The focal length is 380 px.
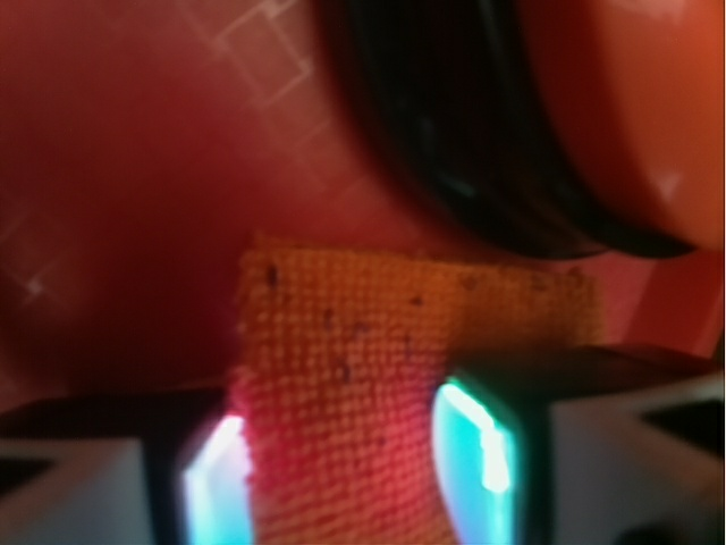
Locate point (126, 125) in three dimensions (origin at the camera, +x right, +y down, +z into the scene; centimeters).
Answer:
(-3.1, -2.2, 5.1)

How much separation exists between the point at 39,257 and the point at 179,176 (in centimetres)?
2.4

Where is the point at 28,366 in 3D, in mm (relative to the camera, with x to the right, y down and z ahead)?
(-51, 14, 56)

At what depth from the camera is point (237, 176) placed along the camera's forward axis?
0.191 ft

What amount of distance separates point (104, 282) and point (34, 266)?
10 millimetres

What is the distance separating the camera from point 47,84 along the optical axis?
4.7cm

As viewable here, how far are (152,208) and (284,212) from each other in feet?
0.066

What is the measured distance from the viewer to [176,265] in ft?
0.193

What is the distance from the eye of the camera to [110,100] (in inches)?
1.96

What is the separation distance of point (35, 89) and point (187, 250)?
30 millimetres

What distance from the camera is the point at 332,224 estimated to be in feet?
0.214

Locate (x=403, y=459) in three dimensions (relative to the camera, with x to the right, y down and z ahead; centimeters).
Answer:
(1.1, 3.6, 7.3)

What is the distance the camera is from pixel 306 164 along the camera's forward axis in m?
0.061

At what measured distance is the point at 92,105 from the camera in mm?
49

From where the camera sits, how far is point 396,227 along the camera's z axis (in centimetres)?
6.9

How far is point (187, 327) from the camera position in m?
0.062
